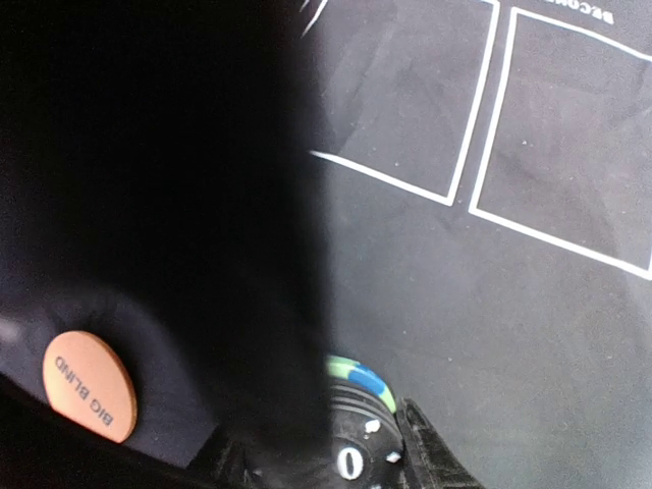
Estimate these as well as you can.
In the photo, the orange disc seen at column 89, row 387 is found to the left of the gripper.
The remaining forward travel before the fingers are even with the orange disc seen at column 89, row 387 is 0.7 cm.
